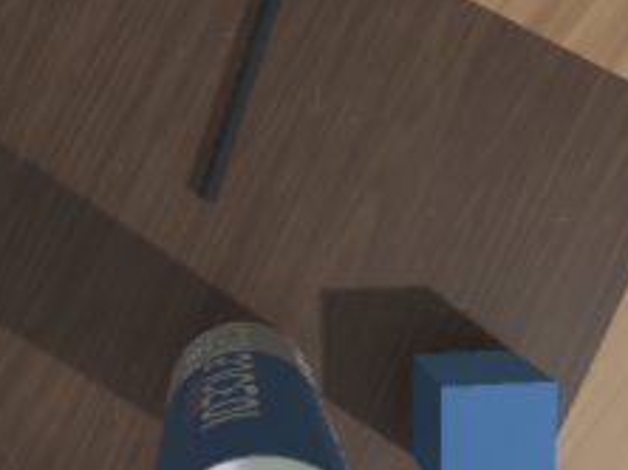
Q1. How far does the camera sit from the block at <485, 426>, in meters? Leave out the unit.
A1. 0.277

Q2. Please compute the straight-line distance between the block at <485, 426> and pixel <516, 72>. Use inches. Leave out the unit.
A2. 5.2

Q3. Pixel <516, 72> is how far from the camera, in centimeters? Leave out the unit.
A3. 30.5

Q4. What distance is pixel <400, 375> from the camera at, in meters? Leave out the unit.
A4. 0.314

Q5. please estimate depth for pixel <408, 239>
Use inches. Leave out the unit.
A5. 12.1

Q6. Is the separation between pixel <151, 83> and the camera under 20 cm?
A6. no

